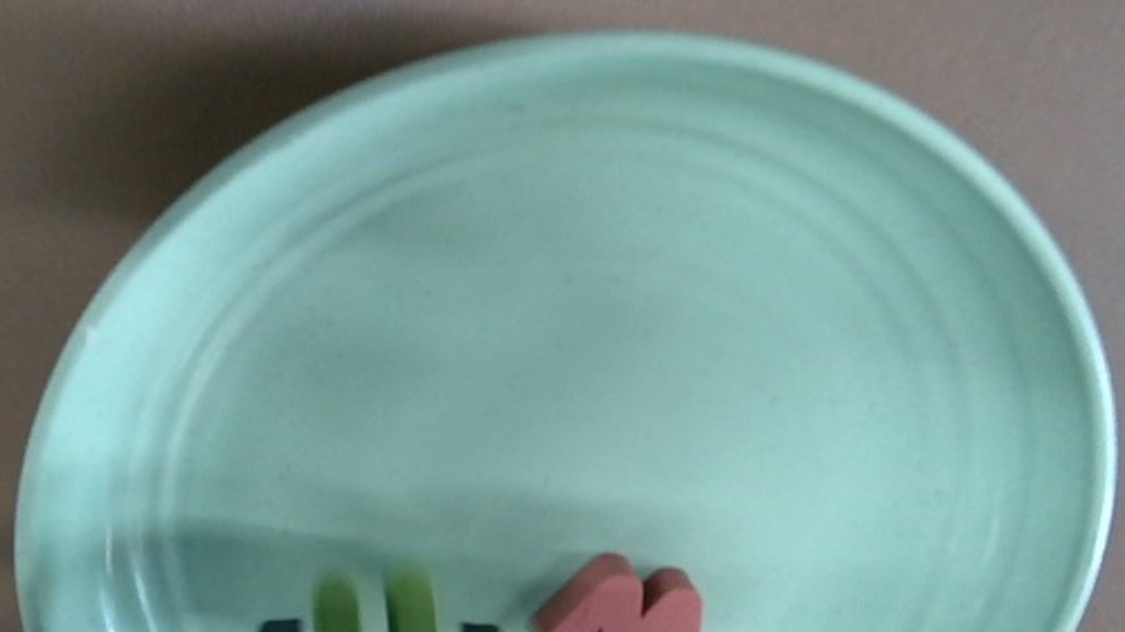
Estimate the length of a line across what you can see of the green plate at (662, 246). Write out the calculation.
Real size ≈ 18.7 cm
Opposite edges: (20, 501), (1112, 414)
Size in pixels = √((1112 − 20)² + (501 − 414)²) = 1095 px
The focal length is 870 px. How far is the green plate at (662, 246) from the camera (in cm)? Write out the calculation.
Distance = focal length × real size / size in pixels = 870 × 18.7 / 1095 = 14.9 cm
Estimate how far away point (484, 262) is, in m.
0.159
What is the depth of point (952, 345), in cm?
16.3
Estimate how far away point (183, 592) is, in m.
0.176
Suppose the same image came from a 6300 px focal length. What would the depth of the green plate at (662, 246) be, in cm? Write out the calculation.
Distance = focal length × real size / size in pixels = 6300 × 18.7 / 1095 = 107.6 cm
